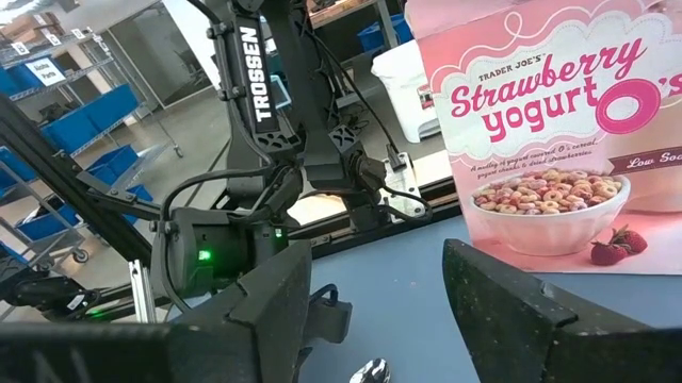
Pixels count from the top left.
- The fruit seen at (626, 237): how far in front of the fingers, along the direction the hand points in inches? Return JSON.
- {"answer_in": 6.9}
- What lateral offset separates the pink box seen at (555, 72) from the gripper's fingertips in inches? Return JSON. Count left as positive.
- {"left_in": -5.6}
- need to line the fingers up with the fruit seen at (626, 237), which way, left or right? Return JSON.
- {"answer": "right"}
